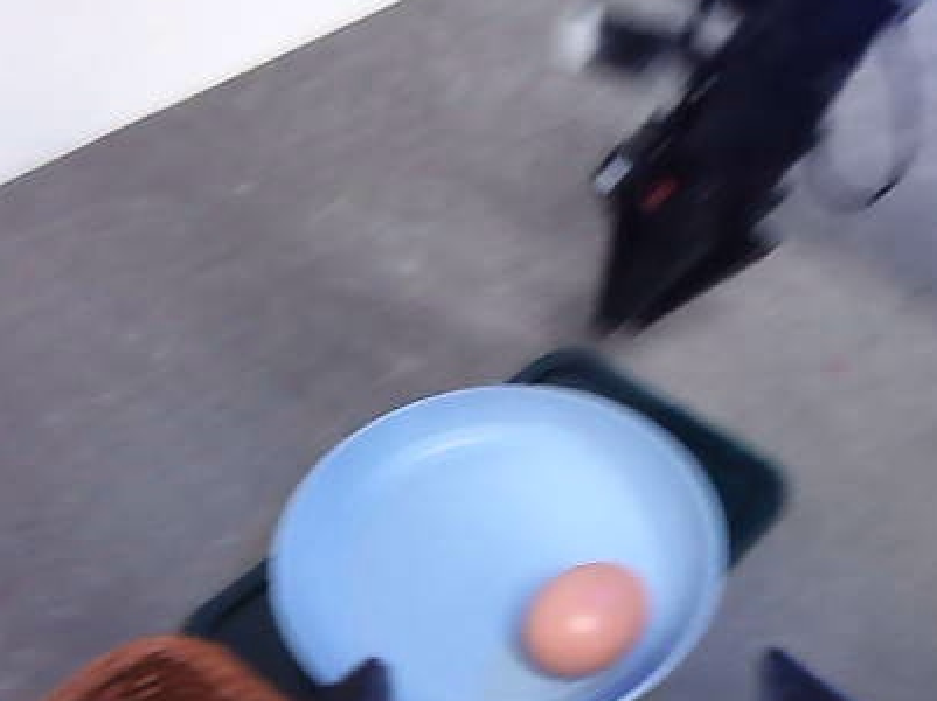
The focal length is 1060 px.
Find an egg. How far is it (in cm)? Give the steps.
Position in the image: (587, 615)
Opposite edges: (527, 648), (646, 589)
Size in pixels = sqrt((646 - 527)^2 + (648 - 589)^2) = 133 px
Actual size ≈ 5.9 cm
Depth = focal length * actual size / size in pixels = 1060 * 5.9 / 133 = 47.0 cm
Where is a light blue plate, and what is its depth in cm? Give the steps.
Position in the image: (426, 531)
Opposite edges: (269, 563), (725, 563)
Size in pixels = 725 - 269 = 456 px
Actual size ≈ 20.7 cm
Depth = focal length * actual size / size in pixels = 1060 * 20.7 / 456 = 48.1 cm
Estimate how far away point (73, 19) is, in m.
0.731
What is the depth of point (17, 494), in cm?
54.7
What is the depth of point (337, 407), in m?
0.592
